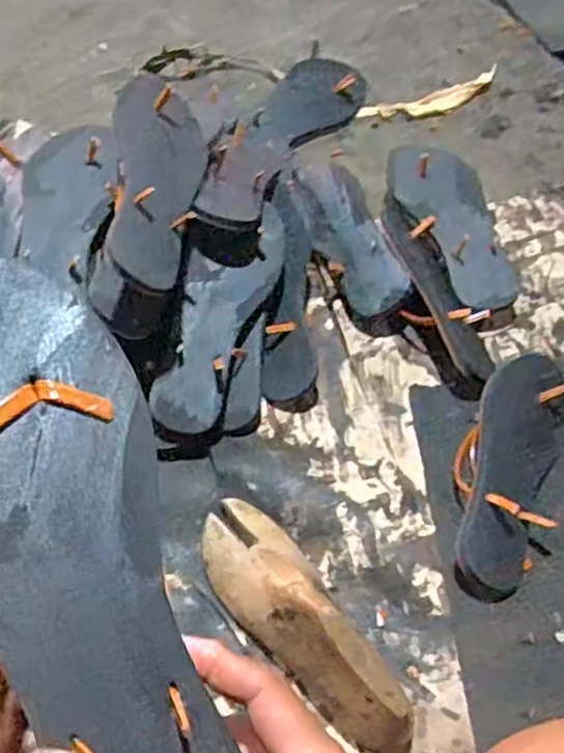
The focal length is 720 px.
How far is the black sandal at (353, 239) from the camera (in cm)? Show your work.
Opposite edges: (301, 168), (389, 335)
Physical size ≈ 21.1 cm
Apparent size = √((389 − 301)² + (335 − 168)²) = 189 px
Distance from the camera = focal length × physical size / apparent size = 720 × 21.1 / 189 = 80.4 cm
